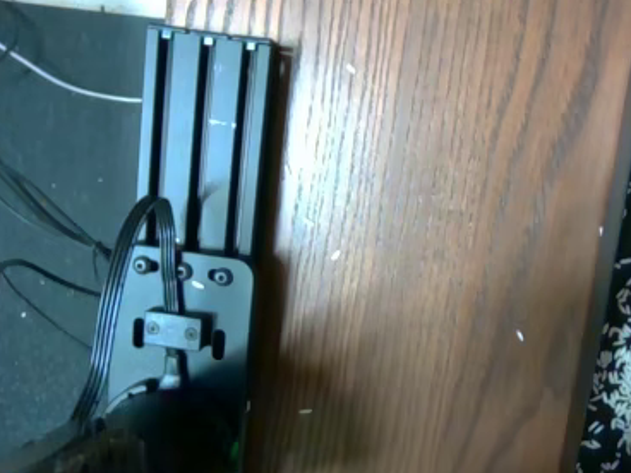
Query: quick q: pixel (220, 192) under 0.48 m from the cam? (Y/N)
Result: Y.
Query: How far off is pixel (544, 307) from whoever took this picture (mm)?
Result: I'd say 278 mm.
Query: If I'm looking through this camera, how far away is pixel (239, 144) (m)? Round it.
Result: I'd say 0.27 m.
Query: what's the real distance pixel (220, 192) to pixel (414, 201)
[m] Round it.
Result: Around 0.09 m, point to point.
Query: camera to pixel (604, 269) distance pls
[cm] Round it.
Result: I'd say 27 cm.
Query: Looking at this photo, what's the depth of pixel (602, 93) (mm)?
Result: That's 258 mm.
